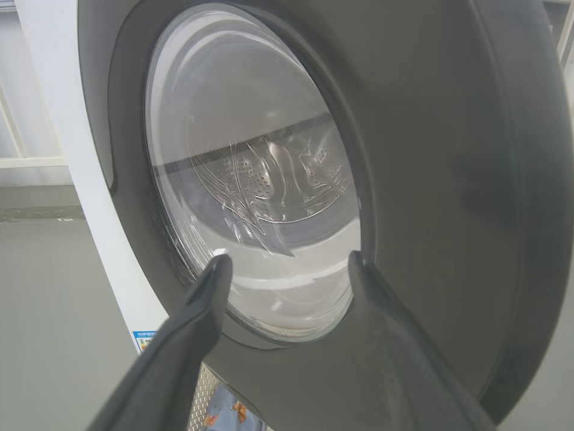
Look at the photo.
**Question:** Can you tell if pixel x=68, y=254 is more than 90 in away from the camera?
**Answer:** No

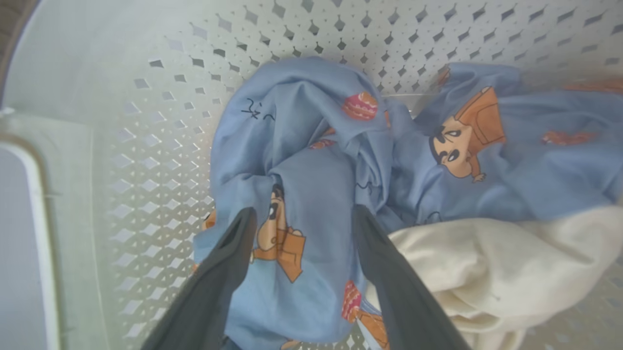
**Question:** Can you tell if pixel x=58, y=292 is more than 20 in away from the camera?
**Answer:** No

